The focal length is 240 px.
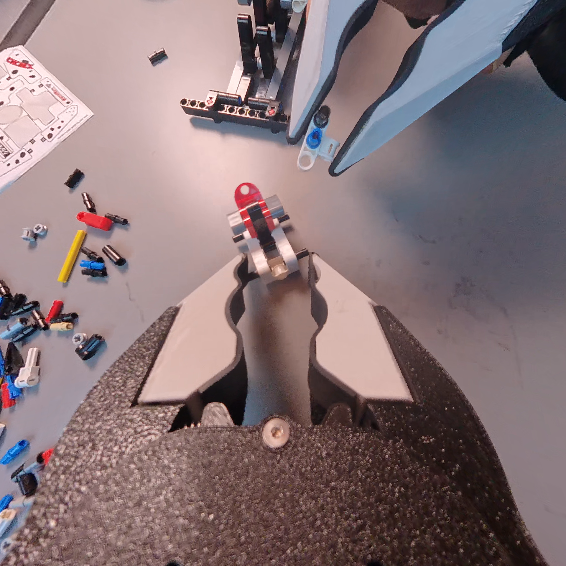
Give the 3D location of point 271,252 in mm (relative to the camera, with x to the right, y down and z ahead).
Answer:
(-7, -19, 150)

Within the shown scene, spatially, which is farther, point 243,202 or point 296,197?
point 296,197

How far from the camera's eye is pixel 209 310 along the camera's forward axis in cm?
9.3

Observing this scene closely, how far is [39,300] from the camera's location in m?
0.168

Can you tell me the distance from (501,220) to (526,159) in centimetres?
4.8

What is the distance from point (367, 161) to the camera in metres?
0.167

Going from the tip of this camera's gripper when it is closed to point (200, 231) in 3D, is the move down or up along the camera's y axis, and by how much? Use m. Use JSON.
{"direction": "up", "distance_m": 0.022}

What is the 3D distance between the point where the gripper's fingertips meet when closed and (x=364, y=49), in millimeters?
186

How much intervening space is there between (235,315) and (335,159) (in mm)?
82

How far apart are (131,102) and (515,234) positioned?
0.304m

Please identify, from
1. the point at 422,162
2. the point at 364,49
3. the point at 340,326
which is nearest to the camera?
the point at 340,326

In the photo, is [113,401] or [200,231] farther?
[200,231]

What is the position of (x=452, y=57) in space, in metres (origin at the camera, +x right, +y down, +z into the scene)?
(0.058, -0.077, 0.081)

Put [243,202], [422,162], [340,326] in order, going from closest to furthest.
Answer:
[340,326]
[243,202]
[422,162]

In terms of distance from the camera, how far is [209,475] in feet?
0.150

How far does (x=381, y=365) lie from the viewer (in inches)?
2.83

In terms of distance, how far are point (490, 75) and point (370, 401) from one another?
24.5 centimetres

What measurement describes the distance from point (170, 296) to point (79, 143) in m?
0.163

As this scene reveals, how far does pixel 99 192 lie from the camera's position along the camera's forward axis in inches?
7.27

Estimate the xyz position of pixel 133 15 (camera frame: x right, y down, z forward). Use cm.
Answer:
(-14.3, -25.7, 22.8)

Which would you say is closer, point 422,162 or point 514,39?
point 514,39

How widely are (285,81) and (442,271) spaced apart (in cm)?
18.6

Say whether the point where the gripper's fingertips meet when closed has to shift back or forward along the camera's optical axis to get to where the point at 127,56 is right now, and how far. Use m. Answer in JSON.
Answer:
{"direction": "forward", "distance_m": 0.063}

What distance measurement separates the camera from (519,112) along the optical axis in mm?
162

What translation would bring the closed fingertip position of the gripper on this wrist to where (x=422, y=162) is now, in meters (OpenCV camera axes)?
(0.095, -0.067, 0.009)

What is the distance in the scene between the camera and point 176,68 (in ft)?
0.677

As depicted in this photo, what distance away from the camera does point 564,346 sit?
127mm
